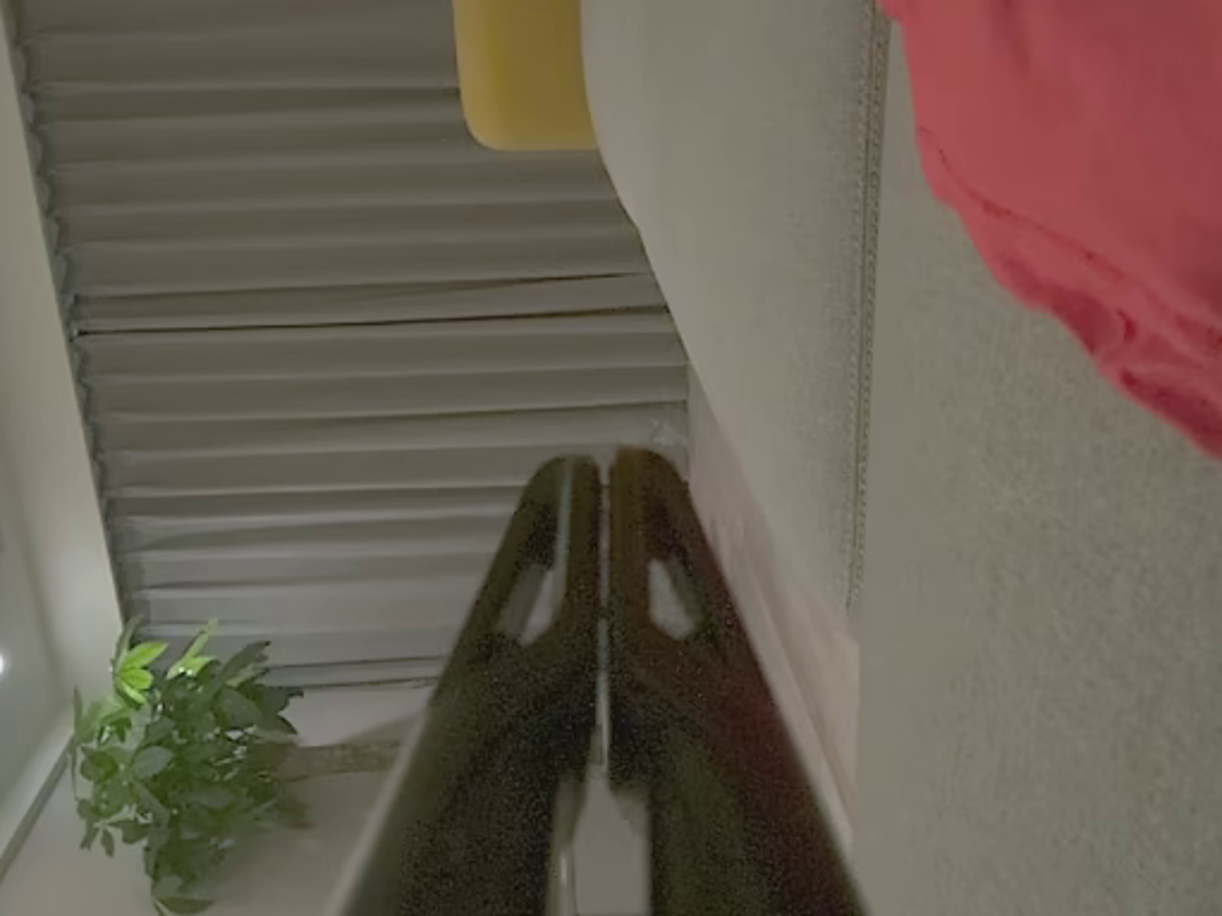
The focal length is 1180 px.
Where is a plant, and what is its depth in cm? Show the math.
Location: (180, 737)
Edge pixels: (84, 843), (267, 681)
Apparent size = √((267 − 84)² + (843 − 681)²) = 244 px
Physical size ≈ 67.5 cm
Distance from the camera = focal length × physical size / apparent size = 1180 × 67.5 / 244 = 326.4 cm
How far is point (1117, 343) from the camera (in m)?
0.18
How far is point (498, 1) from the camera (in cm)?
273.9
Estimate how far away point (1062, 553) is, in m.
0.25
